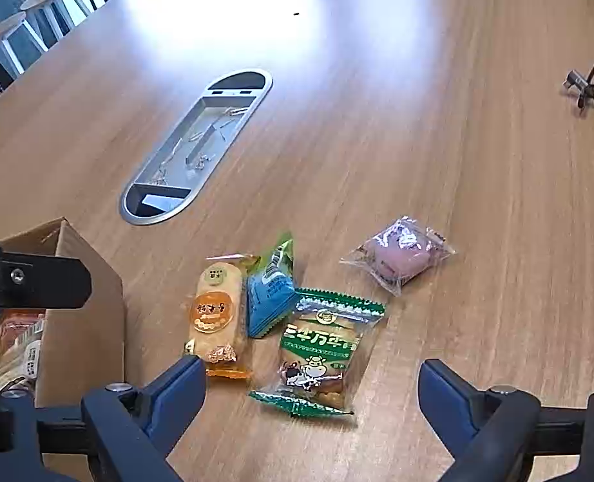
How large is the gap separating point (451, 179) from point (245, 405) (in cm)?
23.9

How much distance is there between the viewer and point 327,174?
1.366 feet

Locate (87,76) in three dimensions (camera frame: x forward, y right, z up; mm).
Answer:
(708, -344, 271)

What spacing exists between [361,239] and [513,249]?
0.372 ft

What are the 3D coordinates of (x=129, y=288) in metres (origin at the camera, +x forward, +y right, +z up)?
(0.382, -0.139, -0.039)

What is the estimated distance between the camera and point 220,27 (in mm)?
691

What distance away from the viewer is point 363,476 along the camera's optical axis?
247 millimetres

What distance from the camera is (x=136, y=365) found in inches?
13.01

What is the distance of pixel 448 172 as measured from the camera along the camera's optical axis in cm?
38.4

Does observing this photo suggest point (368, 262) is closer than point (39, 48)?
Yes

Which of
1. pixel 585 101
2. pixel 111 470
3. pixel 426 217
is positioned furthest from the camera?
pixel 585 101

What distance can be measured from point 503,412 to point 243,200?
0.355 metres

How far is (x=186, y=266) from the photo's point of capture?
0.383 meters

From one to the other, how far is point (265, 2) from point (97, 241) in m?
0.505

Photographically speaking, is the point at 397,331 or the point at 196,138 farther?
the point at 196,138

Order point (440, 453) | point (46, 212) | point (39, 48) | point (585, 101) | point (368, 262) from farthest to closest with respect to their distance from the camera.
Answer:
point (39, 48)
point (46, 212)
point (585, 101)
point (368, 262)
point (440, 453)

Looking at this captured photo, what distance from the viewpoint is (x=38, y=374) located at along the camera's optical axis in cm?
22.0

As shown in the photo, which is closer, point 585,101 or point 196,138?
point 585,101

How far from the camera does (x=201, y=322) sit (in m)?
0.313

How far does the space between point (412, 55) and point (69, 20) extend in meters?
2.101

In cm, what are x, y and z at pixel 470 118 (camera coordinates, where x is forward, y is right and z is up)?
(42.4, 16.3, 11.7)

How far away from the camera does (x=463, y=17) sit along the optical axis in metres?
0.559

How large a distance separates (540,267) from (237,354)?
0.216m
